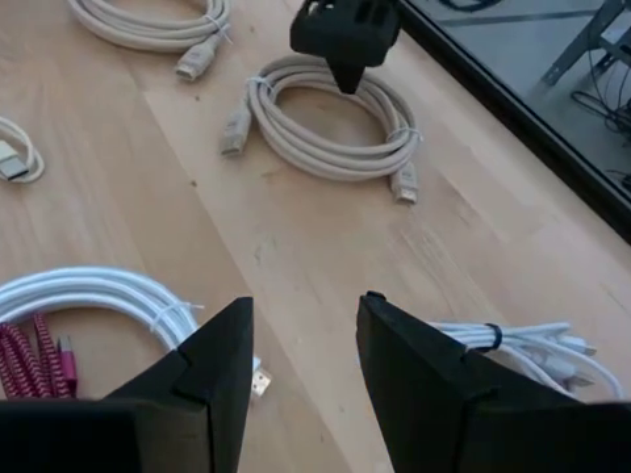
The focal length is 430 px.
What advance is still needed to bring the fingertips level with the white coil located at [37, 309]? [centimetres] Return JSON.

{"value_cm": 7.4}

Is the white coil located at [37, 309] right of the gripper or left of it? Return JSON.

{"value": "left"}

